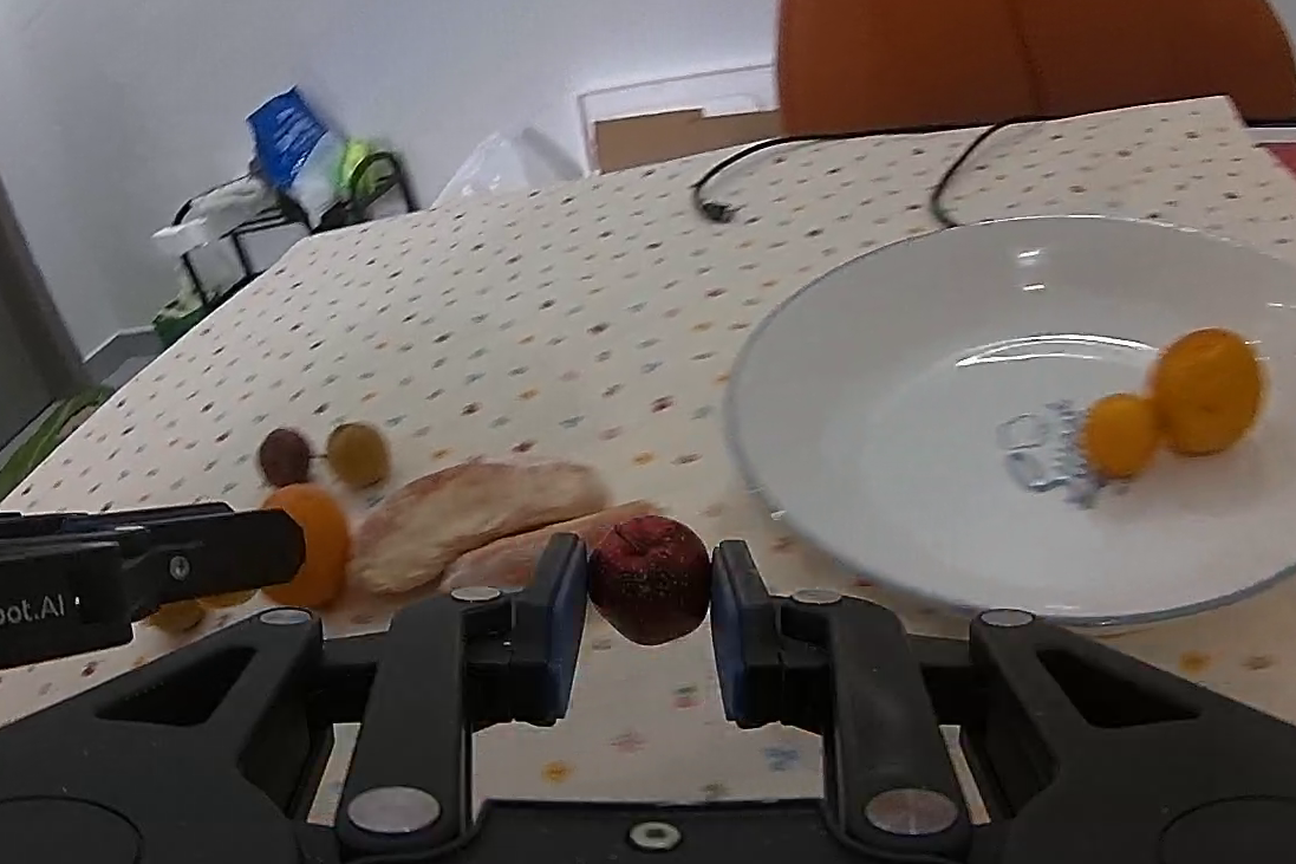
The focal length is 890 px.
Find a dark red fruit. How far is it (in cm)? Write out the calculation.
Location: (652, 565)
Edge pixels: (649, 515), (649, 644)
Apparent span = 644 - 515 = 129 px
Real span ≈ 2.0 cm
Depth = focal length × real span / apparent span = 890 × 2.0 / 129 = 13.8 cm
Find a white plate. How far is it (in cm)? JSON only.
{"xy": [909, 404], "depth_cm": 29.4}
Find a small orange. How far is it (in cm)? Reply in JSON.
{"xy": [1118, 432], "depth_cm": 23.2}
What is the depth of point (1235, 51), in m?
0.597
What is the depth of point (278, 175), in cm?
185.2
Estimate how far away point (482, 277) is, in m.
0.507
